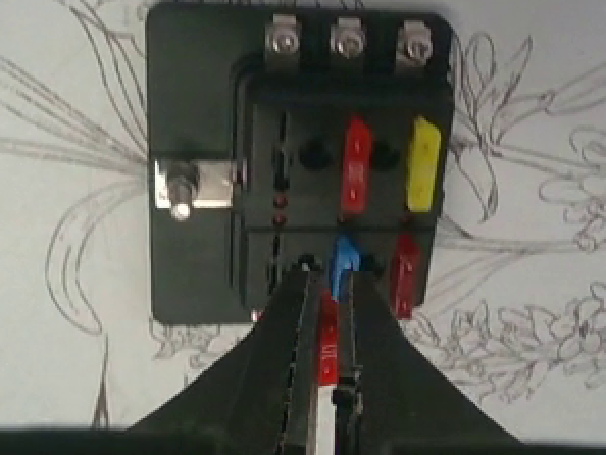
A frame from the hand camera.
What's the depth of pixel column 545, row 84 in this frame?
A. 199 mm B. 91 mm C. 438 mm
A.
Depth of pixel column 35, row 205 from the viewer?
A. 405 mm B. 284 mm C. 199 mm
C.
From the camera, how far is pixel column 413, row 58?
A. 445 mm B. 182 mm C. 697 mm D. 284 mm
B.
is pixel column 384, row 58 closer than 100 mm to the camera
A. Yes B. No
B.
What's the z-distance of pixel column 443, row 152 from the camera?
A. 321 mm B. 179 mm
B.
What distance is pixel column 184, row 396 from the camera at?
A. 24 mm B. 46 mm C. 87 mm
C.
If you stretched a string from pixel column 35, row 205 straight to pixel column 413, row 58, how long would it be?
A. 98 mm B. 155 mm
A.
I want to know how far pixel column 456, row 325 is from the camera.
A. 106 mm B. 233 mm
B.
